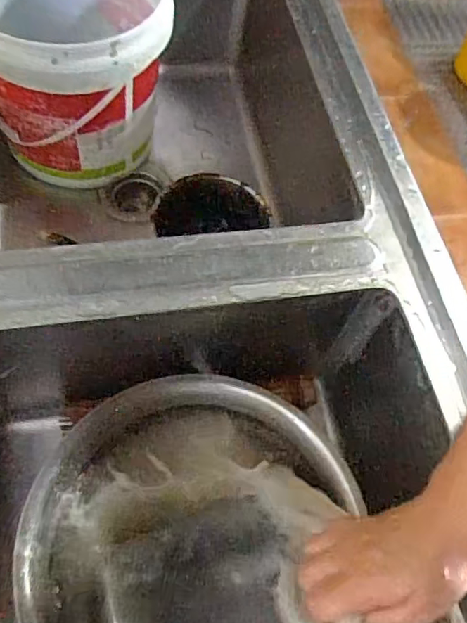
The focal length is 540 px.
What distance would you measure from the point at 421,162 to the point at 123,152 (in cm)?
112.4

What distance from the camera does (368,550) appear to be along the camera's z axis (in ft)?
1.25

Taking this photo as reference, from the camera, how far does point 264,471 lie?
1.871 feet

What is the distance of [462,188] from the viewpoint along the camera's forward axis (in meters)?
1.57

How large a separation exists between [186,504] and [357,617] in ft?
0.81

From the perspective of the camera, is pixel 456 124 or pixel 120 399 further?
pixel 456 124

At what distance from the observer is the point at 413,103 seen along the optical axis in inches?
66.53

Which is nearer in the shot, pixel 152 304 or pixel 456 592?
pixel 456 592

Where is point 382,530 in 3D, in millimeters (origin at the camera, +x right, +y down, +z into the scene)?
(106, 156, 392)

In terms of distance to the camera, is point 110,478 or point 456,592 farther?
point 110,478

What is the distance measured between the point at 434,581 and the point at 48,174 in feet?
2.14

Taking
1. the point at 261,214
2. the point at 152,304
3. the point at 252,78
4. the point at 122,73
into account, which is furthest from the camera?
the point at 252,78

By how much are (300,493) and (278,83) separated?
2.214 ft

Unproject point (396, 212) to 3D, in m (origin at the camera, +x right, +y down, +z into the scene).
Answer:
(0.162, -0.099, 0.540)

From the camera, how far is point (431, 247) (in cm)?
52.4

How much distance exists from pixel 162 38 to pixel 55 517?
515mm

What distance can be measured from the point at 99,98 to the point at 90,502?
0.45 metres

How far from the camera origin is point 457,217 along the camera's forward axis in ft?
5.11

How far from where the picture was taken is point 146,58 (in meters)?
0.60

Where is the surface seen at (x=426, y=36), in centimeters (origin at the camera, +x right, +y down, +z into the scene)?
(64.2, -91.5, 179.2)

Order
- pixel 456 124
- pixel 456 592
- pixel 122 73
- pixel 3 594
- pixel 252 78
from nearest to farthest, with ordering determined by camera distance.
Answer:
pixel 456 592, pixel 3 594, pixel 122 73, pixel 252 78, pixel 456 124

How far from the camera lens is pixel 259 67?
87.7 centimetres

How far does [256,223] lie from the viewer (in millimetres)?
740
